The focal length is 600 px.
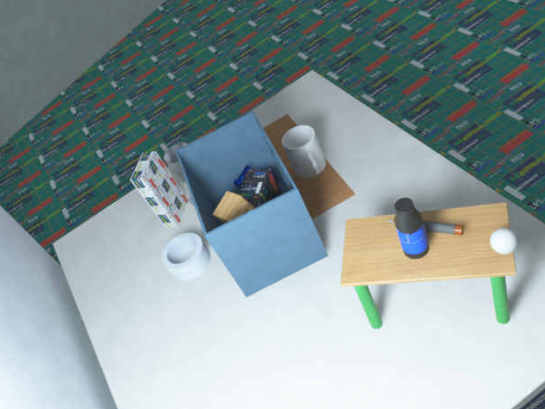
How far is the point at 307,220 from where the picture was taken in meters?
1.21

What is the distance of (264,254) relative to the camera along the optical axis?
1229 mm

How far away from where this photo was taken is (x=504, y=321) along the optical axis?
41.53 inches

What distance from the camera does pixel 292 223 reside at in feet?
3.93

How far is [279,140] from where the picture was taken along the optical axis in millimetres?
1612

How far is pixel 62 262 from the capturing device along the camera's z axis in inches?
62.35

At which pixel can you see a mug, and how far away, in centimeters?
[306, 155], 142.5 centimeters

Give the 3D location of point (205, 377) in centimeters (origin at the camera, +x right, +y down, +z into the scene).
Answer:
(-13.6, 34.8, 120.0)

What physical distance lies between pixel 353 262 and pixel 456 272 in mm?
178

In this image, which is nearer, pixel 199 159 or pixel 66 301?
pixel 199 159

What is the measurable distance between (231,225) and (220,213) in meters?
0.13

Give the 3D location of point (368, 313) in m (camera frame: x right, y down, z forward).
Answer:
(0.178, 0.202, 1.102)

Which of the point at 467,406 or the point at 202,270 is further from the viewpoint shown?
the point at 202,270

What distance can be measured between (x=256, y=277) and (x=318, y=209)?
239 mm

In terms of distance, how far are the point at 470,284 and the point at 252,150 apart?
0.59m

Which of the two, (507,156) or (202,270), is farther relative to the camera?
(507,156)

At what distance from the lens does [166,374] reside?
1236 millimetres

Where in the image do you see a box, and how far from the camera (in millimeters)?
(159, 189), 1453 millimeters

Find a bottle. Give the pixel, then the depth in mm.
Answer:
(410,229), 961 mm

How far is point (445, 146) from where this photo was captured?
2.60 meters

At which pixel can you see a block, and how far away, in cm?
(231, 207), 126.7 cm
